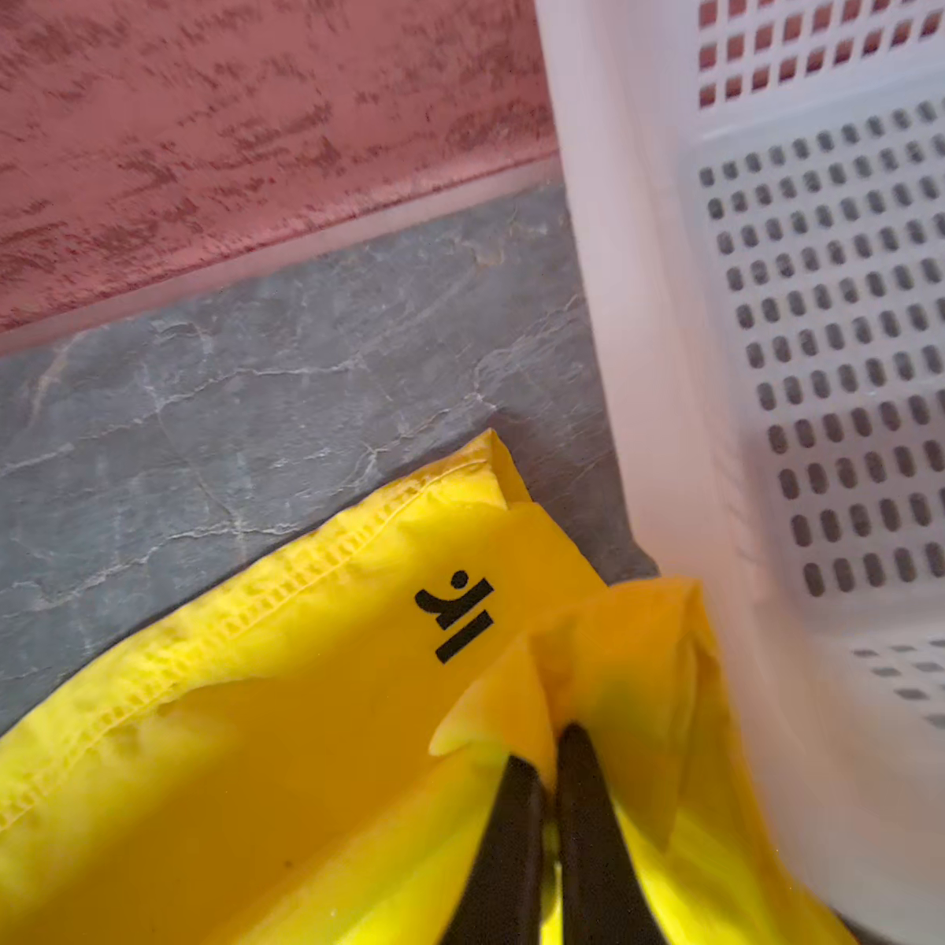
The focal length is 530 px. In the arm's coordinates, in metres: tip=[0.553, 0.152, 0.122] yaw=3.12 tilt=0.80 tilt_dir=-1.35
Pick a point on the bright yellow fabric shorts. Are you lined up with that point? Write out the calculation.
Bright yellow fabric shorts: pixel (250, 785)
Spot straight below the gripper: (606, 700)
Offset right in the image ≈ -0.138 m
Offset up in the image ≈ -0.030 m
Image right, in the arm's axes = (cos(yaw), sin(yaw)) = (cos(3.12), sin(3.12)) = (-1.000, 0.022)
Image up, in the arm's axes = (-sin(yaw), cos(yaw)) = (-0.022, -1.000)
Move = offset right × image right + offset up × image up = -0.138 × (-1.000, 0.022) + (-0.030) × (-0.022, -1.000) = (0.139, 0.027) m
New position = tip + move = (0.553, 0.152) + (0.139, 0.027) = (0.692, 0.179) m
Length of the move = √(0.139² + 0.027²) = 0.142 m
Lined up (within 0.02 m)? 0.142 ≥ 0.02, so no
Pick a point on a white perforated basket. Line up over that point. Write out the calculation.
White perforated basket: pixel (943, 231)
Spot straight below the gripper: (606, 700)
Offset right in the image ≈ 0.140 m
Offset up in the image ≈ 0.163 m
Image right, in the arm's axes = (cos(yaw), sin(yaw)) = (cos(3.12), sin(3.12)) = (-1.000, 0.022)
Image up, in the arm's axes = (-sin(yaw), cos(yaw)) = (-0.022, -1.000)
Move = offset right × image right + offset up × image up = 0.140 × (-1.000, 0.022) + 0.163 × (-0.022, -1.000) = (-0.144, -0.160) m
New position = tip + move = (0.553, 0.152) + (-0.144, -0.160) = (0.409, -0.008) m
Length of the move = √((-0.144)² + (-0.160)²) = 0.215 m
Lined up before moving (within 0.02 m)? 0.215 ≥ 0.02, so no
